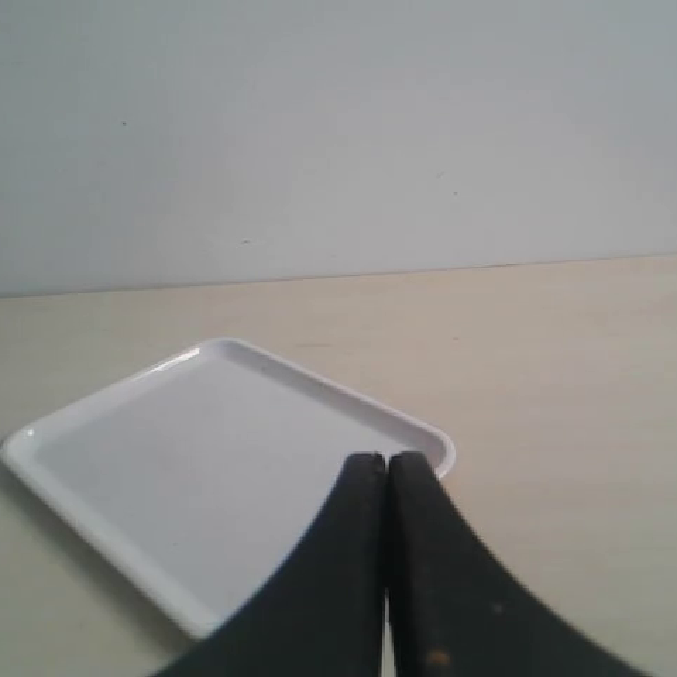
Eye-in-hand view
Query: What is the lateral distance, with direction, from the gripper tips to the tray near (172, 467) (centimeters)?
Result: left 13.3 centimeters
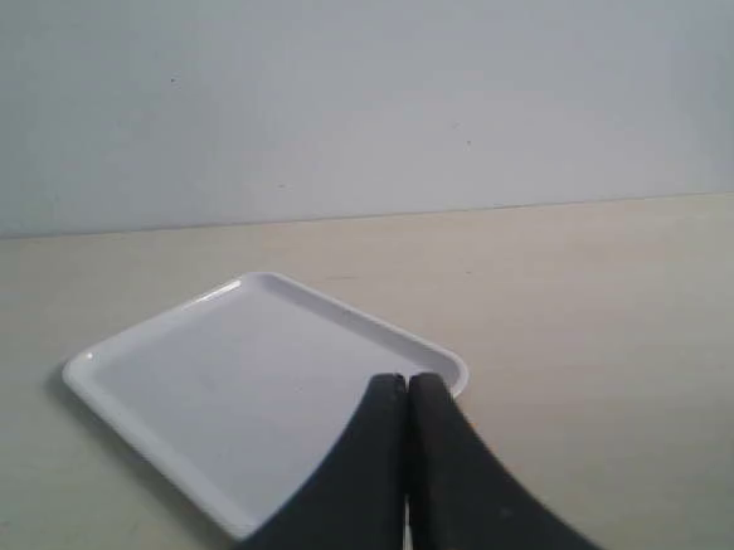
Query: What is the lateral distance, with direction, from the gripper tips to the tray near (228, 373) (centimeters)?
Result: left 12.8 centimeters
